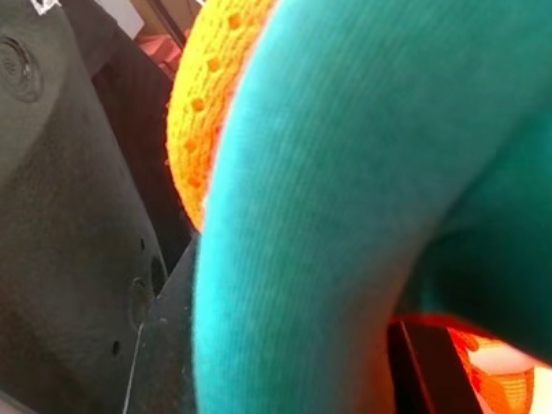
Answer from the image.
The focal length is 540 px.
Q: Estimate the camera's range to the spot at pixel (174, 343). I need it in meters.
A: approx. 0.065 meters
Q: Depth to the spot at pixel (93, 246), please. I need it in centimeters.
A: approx. 21.9 centimeters
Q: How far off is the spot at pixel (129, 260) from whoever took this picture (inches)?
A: approx. 9.8 inches
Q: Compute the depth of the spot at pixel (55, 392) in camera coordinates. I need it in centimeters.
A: approx. 18.9 centimeters
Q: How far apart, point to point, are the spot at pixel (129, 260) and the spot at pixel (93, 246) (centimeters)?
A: approx. 3.0 centimeters
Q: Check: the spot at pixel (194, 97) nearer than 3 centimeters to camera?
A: no
